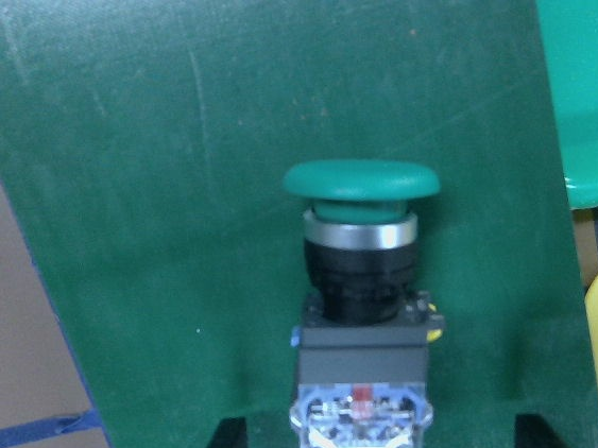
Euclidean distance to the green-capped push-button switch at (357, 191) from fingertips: 9cm
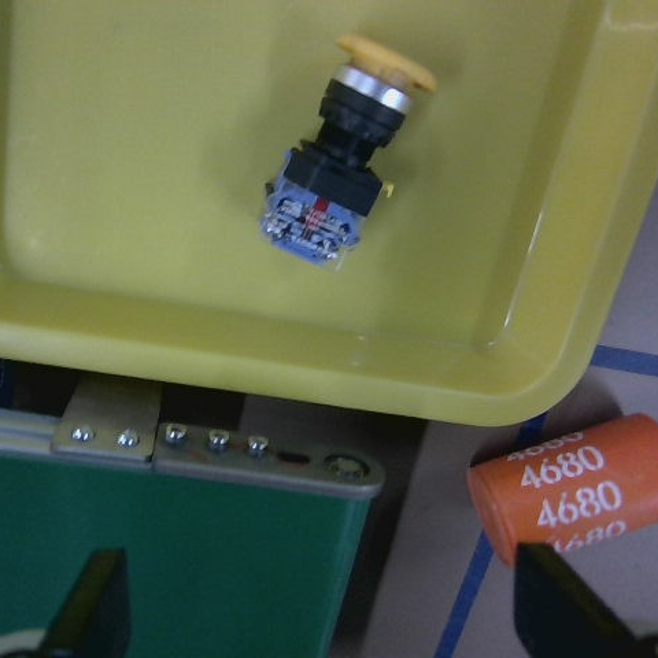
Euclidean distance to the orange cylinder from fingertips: 17cm
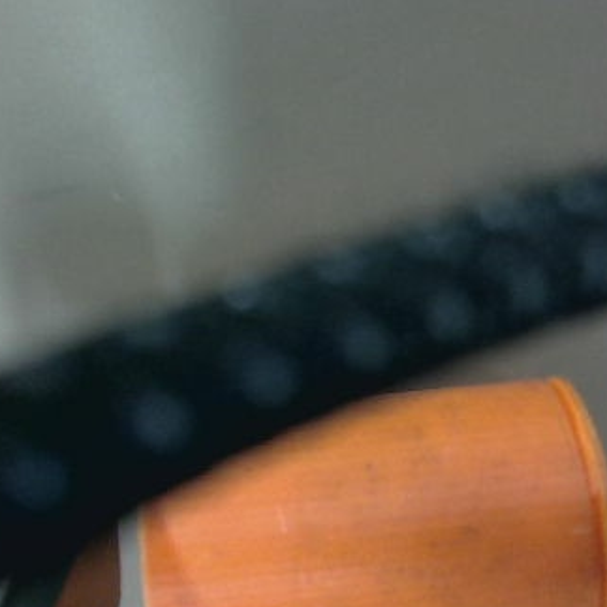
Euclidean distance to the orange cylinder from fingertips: 2cm
